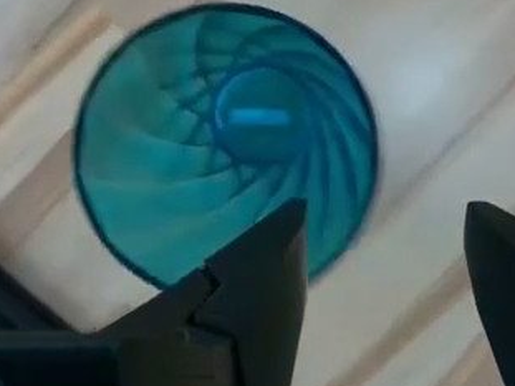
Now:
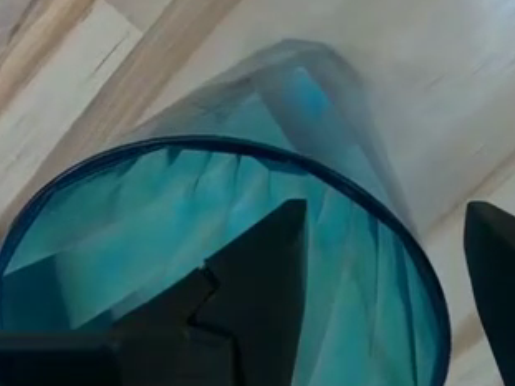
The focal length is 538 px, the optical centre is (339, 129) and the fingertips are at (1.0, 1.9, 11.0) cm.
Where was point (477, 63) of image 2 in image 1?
[405, 89]
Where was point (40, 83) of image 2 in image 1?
[50, 89]
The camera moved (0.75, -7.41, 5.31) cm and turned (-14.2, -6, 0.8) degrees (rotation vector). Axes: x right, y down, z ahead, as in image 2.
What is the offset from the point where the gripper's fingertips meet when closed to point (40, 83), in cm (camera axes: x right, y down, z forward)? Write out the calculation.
In image 1: (50, 89)
Lens distortion: small
With the camera's turn undone = (50, 89) rotated by (14.2, 6, -0.8) degrees = (106, -41)
Shift in y = -41 - 83 = -124 px
Pixels from centre = -41 - 129 = -170 px
Depth = (focal length * move down - pixels from centre * move ahead) / shift = (538 * (-7.41) - (-170) * 5.31) / (-124) = (-3986.58 - (-902.7)) / (-124) = -3083.88 / (-124) = 24.9 cm
Right of the camera ~ -14.0 cm
Down from the camera ~ -2.2 cm
Offset = (right, down, depth) - fingertips = (-14.0, -2.2, 24.9) - (1.0, 1.9, 11.0) = (-15.0, -4.1, 13.9) cm
Between the fingers? no
